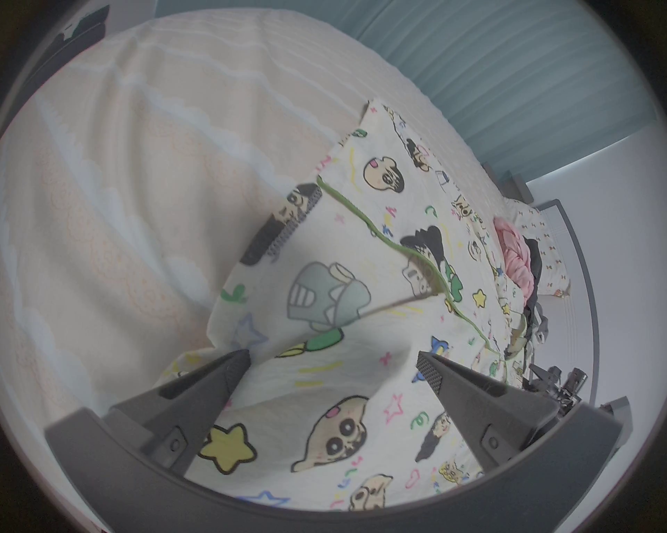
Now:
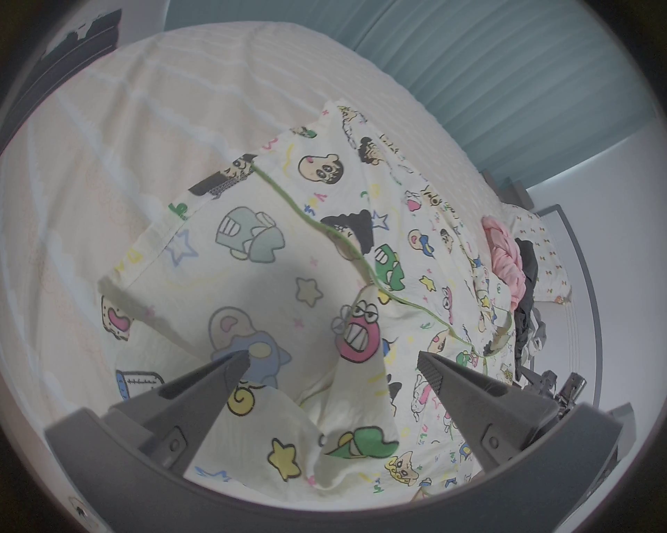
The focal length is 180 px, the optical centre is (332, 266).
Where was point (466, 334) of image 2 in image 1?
[496, 344]
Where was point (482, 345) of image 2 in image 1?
[503, 350]
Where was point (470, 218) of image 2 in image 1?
[487, 222]
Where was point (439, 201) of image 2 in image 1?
[469, 212]
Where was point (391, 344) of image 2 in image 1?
hidden
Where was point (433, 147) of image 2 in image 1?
[449, 147]
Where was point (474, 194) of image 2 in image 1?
[485, 194]
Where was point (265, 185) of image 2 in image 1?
[333, 217]
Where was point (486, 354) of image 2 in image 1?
[506, 357]
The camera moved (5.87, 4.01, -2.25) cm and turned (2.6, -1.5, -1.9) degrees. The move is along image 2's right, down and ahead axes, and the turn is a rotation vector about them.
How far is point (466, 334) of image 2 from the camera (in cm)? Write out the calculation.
Match in image 1: (496, 344)
Lens distortion: too large to triangulate
Depth ≈ 21.0 cm
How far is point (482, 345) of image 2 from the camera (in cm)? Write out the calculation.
Match in image 1: (503, 350)
Lens distortion: too large to triangulate
Depth ≈ 23.6 cm
